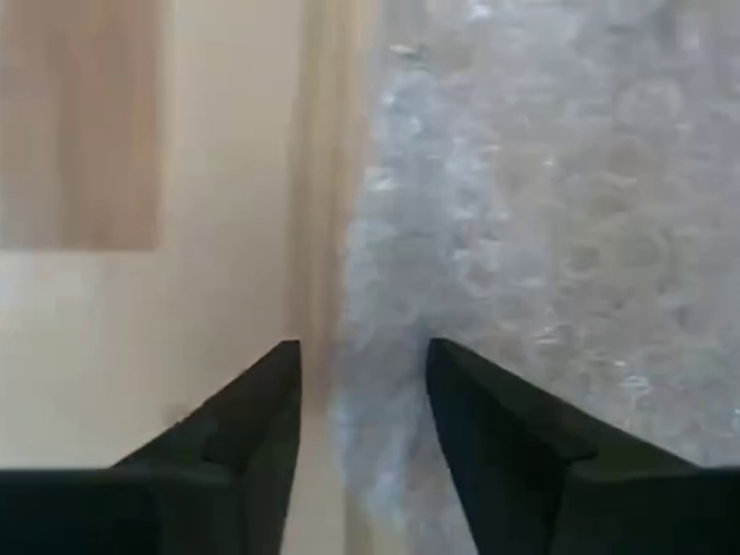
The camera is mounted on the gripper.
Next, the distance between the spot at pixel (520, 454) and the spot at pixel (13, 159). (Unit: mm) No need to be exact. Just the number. 126
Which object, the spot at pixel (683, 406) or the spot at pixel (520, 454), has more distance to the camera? spot at pixel (683, 406)
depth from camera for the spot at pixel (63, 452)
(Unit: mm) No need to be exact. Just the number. 111
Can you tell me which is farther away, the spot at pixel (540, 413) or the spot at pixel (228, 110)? spot at pixel (228, 110)
